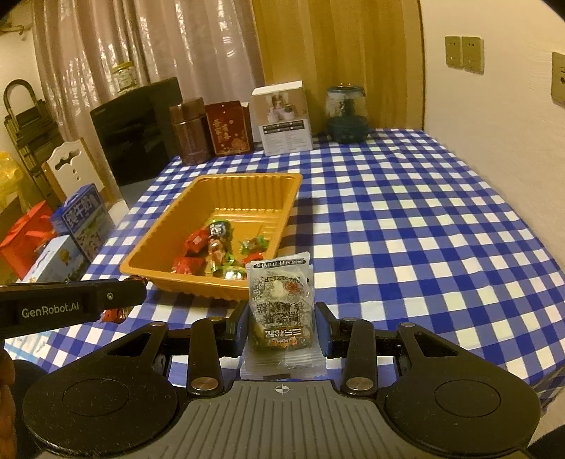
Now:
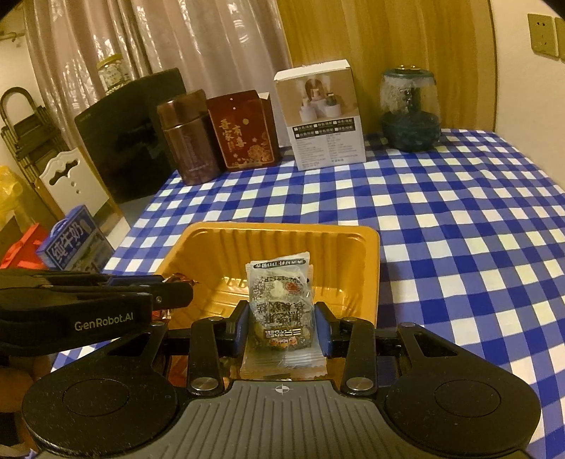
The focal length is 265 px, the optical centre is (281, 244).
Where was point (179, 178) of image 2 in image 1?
[179, 161]
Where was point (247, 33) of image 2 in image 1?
[234, 48]
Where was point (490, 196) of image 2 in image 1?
[395, 167]
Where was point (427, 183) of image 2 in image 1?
[350, 161]
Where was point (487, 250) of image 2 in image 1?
[380, 192]
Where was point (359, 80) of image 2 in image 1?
[312, 94]
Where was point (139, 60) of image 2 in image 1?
[139, 65]
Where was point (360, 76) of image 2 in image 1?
[314, 91]
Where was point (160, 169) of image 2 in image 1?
[160, 157]
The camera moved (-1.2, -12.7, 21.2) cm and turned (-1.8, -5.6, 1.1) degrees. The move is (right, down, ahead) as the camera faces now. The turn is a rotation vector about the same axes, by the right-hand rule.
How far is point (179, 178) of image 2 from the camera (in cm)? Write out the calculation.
In image 1: (179, 161)
Lens distortion: too large to triangulate
Depth by eye ~ 59.9 cm
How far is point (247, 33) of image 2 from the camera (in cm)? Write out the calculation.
In image 1: (234, 48)
Lens distortion: too large to triangulate
Depth by eye ~ 101.5 cm
